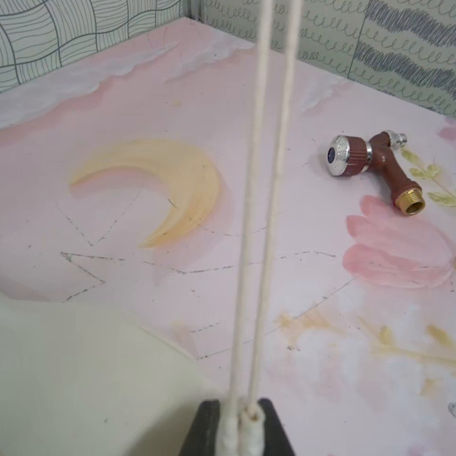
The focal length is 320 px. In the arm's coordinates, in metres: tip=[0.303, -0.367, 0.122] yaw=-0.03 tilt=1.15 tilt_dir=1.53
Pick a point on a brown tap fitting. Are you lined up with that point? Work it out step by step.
Brown tap fitting: at (371, 160)
Going straight down, the gripper lands at: (236, 417)
Offset right in the picture ≈ 0.144 m
Offset up in the picture ≈ 0.248 m
Picture right, in the arm's axes = (cos(yaw), sin(yaw)) = (cos(-0.03), sin(-0.03)) = (1.000, -0.030)
Picture up, in the arm's axes = (-sin(yaw), cos(yaw)) = (0.030, 1.000)
Move = offset right × picture right + offset up × picture up = 0.144 × (1.000, -0.030) + 0.248 × (0.030, 1.000) = (0.151, 0.244) m
Goal = tip + move = (0.303, -0.367) + (0.151, 0.244) = (0.454, -0.123) m
Distance to move = √(0.151² + 0.244²) = 0.287 m
Lined up (within 0.02 m)? 0.287 ≥ 0.02, so no
